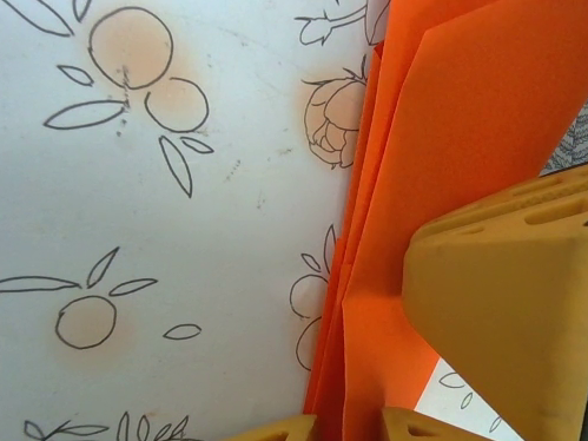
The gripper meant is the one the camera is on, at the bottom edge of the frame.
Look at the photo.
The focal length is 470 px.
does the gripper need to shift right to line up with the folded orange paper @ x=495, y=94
Yes.
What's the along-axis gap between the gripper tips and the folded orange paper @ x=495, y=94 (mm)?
33
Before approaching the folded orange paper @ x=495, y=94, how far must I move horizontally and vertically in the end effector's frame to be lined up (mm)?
31 to the right / 61 up
